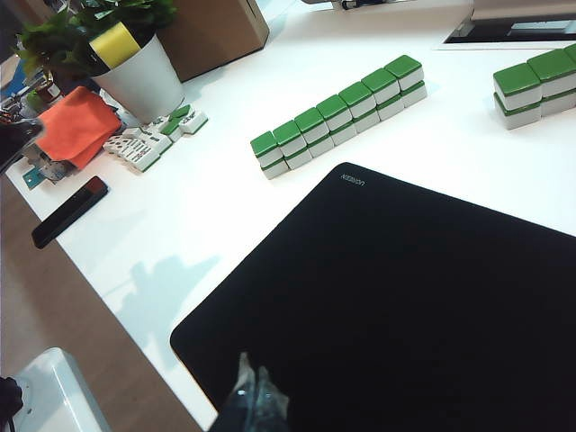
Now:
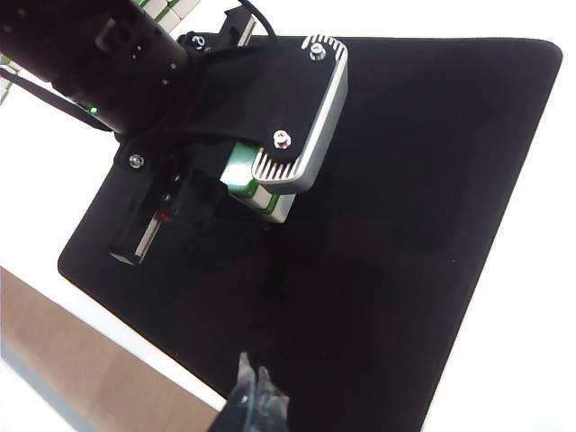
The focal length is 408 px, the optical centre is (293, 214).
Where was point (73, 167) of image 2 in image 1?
[206, 247]
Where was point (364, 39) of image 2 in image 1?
[525, 222]
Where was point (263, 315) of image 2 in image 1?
out of view
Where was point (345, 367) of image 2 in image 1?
out of view
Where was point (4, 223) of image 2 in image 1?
[128, 276]
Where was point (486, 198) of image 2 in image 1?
out of view
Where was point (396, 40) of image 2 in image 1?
[559, 235]
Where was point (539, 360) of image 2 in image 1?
out of view
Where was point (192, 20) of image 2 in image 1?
[345, 149]
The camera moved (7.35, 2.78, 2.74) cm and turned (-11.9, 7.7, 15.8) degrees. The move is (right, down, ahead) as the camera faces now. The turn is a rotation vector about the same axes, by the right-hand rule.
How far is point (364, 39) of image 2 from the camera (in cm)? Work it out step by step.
Same point in image 1: (525, 222)
Lens distortion: small
Without the rotation = (525, 222) rotated by (11.9, -7.7, -15.8) degrees = (446, 85)
Shift in x = 446 − 364 = 82 px
Pixels from centre = 446 − 293 = 153 px
Depth = (focal length × move right − pixels from centre × move ahead) / shift = (408 × 7.35 − 153 × 2.74) / 82 = (2998.8 − 419.22) / 82 = 2579.58 / 82 = 31.5 cm
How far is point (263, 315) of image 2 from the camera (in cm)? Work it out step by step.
Same point in image 1: out of view, so can't triangulate
Depth by eye ≈ 27.3 cm
